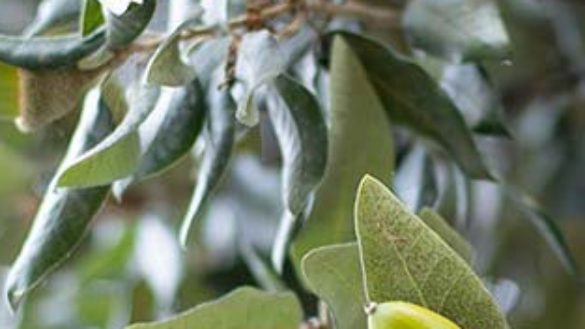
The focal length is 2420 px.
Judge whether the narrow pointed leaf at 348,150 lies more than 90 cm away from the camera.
no
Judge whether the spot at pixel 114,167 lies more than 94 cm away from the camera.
no
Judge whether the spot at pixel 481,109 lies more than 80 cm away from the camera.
no
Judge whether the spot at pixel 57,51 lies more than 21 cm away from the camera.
yes
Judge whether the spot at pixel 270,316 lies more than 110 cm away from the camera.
no
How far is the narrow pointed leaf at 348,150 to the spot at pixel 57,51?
Estimated: 0.066 m.
